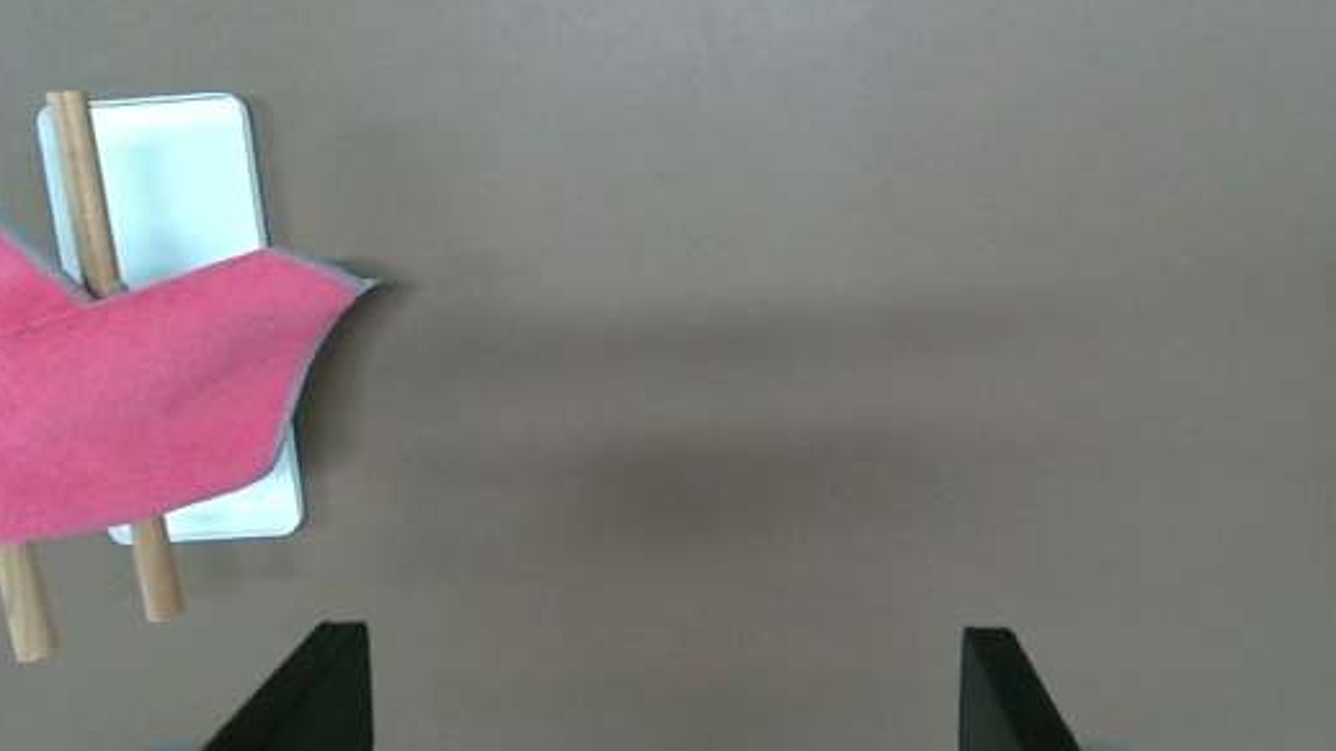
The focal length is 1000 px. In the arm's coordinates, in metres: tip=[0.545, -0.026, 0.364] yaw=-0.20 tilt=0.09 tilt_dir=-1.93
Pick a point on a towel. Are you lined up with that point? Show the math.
Towel: pixel (70, 411)
Spot straight below the gripper: (726, 259)
Error right in the image ≈ -0.274 m
Error up in the image ≈ -0.038 m
Image right, in the arm's axes = (cos(yaw), sin(yaw)) = (cos(-0.20), sin(-0.20)) = (0.980, -0.199)
Image up, in the arm's axes = (-sin(yaw), cos(yaw)) = (0.199, 0.980)
Move = error right × image right + error up × image up = -0.274 × (0.980, -0.199) + (-0.038) × (0.199, 0.980) = (-0.276, 0.017) m
New position = tip + move = (0.545, -0.026) + (-0.276, 0.017) = (0.269, -0.009) m
Length of the move = √((-0.276)² + 0.017²) = 0.277 m
Lined up (within 0.02 m)? 0.277 ≥ 0.02, so no
